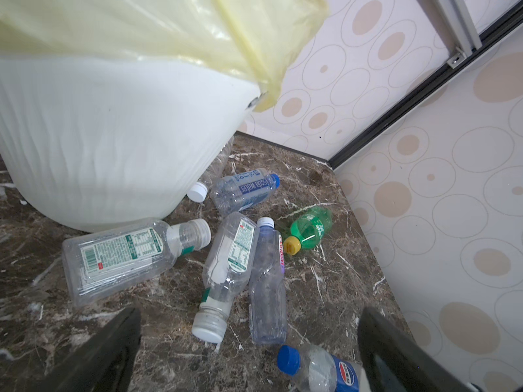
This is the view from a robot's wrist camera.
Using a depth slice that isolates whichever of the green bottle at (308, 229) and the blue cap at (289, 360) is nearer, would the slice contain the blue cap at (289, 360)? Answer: Yes
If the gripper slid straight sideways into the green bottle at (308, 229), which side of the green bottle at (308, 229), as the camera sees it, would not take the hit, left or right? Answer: Right
